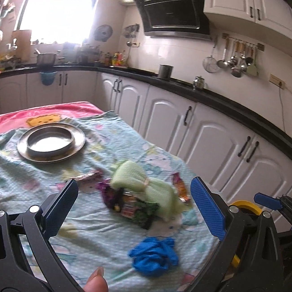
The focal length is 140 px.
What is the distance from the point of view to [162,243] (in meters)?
0.16

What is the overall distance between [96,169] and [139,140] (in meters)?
0.19

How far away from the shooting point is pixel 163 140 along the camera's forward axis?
1015 millimetres

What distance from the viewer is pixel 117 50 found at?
182.9 cm

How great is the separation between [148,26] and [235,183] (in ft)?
6.18

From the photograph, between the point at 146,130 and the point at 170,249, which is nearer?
the point at 170,249

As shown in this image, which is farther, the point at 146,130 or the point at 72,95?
the point at 72,95

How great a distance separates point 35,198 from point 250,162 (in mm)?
891

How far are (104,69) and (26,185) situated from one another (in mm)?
1447

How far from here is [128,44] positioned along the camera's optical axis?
1.68 metres

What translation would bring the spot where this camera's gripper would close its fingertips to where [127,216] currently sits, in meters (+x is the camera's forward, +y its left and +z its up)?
(0.079, 0.017, -0.086)

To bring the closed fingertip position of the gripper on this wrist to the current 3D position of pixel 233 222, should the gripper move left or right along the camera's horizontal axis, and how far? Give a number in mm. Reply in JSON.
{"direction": "right", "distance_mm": 61}

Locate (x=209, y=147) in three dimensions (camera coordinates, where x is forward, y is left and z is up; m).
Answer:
(0.779, -0.385, -0.007)

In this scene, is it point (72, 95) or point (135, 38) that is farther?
point (135, 38)

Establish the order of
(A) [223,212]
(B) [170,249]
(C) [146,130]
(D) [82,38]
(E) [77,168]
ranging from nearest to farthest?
(A) [223,212] < (B) [170,249] < (E) [77,168] < (C) [146,130] < (D) [82,38]

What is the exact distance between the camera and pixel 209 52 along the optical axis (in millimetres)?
1025

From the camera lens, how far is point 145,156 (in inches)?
15.33

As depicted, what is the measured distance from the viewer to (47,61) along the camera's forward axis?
959 mm

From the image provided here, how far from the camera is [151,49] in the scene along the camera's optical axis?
1471mm

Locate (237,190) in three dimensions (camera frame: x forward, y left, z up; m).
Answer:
(0.685, -0.564, -0.271)

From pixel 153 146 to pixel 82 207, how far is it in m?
0.29

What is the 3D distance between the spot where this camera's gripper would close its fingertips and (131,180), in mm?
106

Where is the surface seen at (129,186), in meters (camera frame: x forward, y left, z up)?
(0.223, 0.026, -0.069)

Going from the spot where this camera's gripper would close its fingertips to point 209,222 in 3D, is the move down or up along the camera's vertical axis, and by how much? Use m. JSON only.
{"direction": "down", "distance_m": 0.019}

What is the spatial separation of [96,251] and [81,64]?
199.8 cm

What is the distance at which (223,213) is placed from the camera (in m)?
0.07

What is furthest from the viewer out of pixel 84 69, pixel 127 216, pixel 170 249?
pixel 84 69
